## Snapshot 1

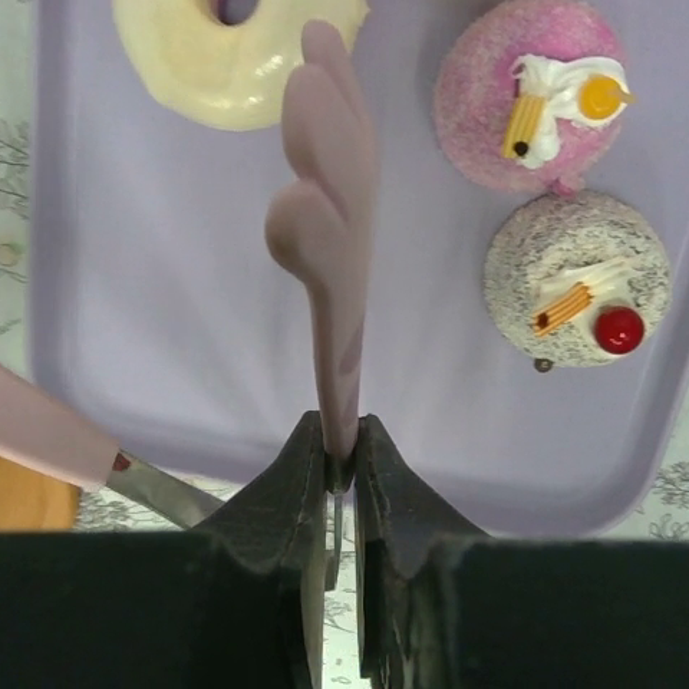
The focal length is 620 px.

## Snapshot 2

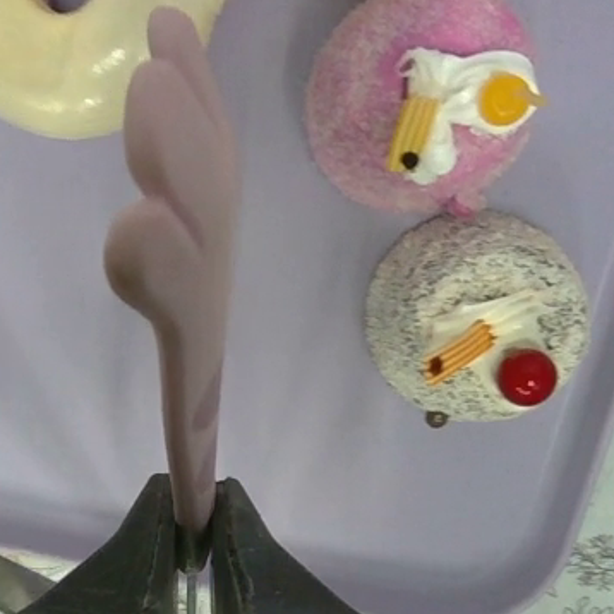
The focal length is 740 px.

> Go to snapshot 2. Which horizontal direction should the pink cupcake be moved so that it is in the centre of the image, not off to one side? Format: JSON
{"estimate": "left"}
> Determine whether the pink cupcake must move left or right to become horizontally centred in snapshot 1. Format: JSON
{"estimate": "left"}
